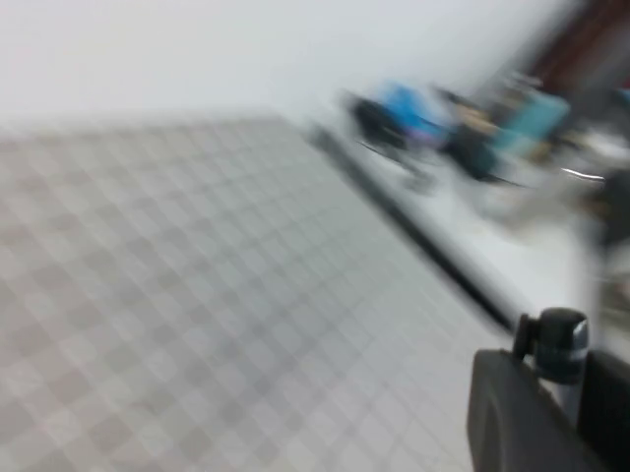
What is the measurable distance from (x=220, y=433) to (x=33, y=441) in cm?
12.4

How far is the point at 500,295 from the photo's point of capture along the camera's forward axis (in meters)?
0.830

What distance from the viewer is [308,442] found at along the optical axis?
0.448 m

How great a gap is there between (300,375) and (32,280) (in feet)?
0.711

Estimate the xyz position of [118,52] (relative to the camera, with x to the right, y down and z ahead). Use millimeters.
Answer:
(-157, -156, 488)

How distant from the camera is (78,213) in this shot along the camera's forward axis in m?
0.459

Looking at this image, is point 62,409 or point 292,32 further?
point 292,32

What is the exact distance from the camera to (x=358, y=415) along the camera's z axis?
499 millimetres

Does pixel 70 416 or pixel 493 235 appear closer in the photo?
pixel 70 416

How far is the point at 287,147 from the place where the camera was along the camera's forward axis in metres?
0.751

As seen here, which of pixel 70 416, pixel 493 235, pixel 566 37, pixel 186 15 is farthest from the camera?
pixel 566 37

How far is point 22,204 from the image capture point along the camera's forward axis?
43.3cm

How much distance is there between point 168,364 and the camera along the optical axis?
41.9cm

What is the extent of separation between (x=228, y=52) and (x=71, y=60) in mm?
168

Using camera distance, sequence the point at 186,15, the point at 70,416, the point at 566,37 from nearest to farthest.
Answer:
the point at 70,416
the point at 186,15
the point at 566,37

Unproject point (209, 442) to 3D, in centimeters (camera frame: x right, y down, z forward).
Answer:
(-6.8, 13.3, 39.9)

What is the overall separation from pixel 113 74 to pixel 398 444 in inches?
15.46

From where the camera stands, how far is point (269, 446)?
1.390 feet

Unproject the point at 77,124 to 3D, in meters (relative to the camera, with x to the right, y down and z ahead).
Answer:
(-0.201, -0.103, 0.514)

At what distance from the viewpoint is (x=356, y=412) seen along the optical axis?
1.644ft

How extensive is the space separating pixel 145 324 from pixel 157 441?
3.57 inches

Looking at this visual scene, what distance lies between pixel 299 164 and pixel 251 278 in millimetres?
248
